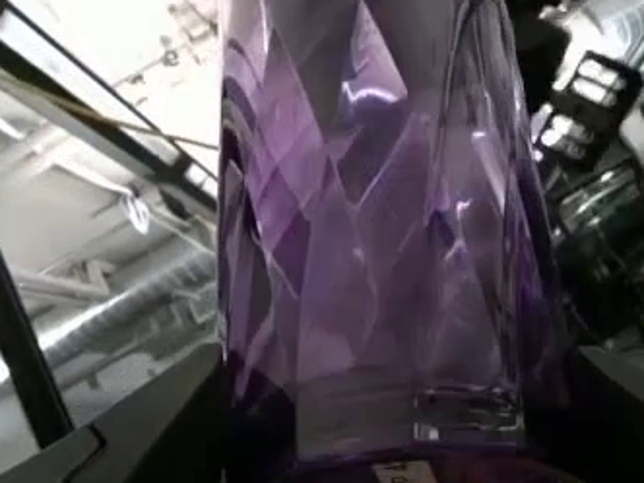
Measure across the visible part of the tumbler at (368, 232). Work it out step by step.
Physical size ≈ 5.3 cm
Endpoints: (219, 240), (546, 223)
Apparent size = √((546 − 219)² + (240 − 223)²) = 327 px
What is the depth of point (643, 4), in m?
4.263
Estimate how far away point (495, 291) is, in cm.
9.2
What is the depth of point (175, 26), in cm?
282.2
